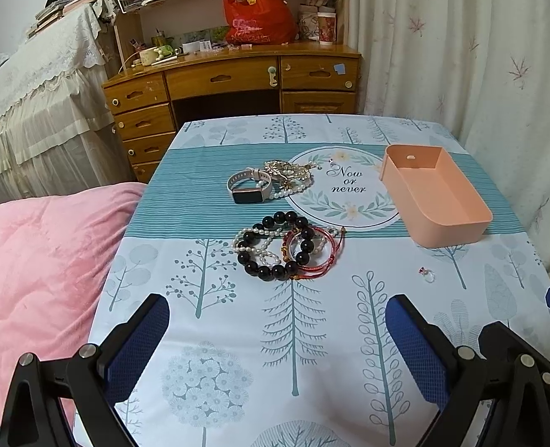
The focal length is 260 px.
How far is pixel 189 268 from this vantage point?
0.292 m

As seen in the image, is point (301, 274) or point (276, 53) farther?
point (276, 53)

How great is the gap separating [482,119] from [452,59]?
0.647 feet

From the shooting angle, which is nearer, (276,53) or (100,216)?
(100,216)

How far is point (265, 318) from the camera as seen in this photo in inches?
9.77

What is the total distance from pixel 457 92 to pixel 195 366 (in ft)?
2.488

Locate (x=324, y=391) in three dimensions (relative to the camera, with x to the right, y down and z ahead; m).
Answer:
(0.045, 0.151, 0.194)

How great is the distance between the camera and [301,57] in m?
0.884

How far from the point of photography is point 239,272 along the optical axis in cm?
28.5

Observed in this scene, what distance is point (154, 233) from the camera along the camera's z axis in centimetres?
33.2

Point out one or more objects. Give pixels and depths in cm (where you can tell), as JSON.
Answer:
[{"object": "table", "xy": [234, 399], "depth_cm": 19.1}, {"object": "watch", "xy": [245, 187]}]

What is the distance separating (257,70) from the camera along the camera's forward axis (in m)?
0.925

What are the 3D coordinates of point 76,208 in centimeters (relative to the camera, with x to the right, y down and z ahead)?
(-56.3, -4.2, 56.9)

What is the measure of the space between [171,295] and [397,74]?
0.831 m

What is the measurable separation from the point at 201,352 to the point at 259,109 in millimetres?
1134

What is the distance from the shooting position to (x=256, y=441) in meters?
0.164

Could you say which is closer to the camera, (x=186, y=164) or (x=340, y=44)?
(x=186, y=164)

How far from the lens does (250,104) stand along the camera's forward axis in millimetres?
1128
